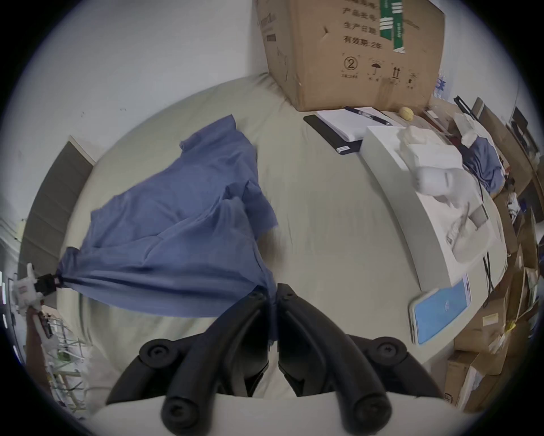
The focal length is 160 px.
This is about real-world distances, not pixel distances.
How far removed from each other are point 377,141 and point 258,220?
0.765 ft

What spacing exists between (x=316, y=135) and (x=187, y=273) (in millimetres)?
352

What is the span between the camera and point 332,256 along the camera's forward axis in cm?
19.9

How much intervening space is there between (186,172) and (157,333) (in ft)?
1.019

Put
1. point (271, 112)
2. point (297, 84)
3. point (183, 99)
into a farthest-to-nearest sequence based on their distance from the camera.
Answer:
1. point (183, 99)
2. point (271, 112)
3. point (297, 84)

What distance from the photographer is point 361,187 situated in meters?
0.240

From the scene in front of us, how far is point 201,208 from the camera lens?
0.798ft

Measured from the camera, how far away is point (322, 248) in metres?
0.206

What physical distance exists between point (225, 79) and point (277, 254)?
972 millimetres

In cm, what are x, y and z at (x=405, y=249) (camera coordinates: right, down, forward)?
(19.8, 4.6, 18.2)

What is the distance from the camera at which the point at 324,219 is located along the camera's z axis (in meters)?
0.224

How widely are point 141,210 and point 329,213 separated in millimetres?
361

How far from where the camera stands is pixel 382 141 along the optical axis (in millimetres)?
203

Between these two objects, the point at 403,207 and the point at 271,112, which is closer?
the point at 403,207

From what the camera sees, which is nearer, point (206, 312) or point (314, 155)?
point (206, 312)

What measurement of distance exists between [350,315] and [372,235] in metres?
0.113

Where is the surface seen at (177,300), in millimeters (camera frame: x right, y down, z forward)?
(-136, 119, 189)

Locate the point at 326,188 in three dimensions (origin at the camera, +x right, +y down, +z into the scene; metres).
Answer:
(0.088, -0.047, 0.247)

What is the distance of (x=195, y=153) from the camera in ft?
1.049

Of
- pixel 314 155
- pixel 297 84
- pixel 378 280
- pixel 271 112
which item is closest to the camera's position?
pixel 378 280

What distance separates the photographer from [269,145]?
31.4 cm

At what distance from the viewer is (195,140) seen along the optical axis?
0.328m

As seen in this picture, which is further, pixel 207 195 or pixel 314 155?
pixel 314 155
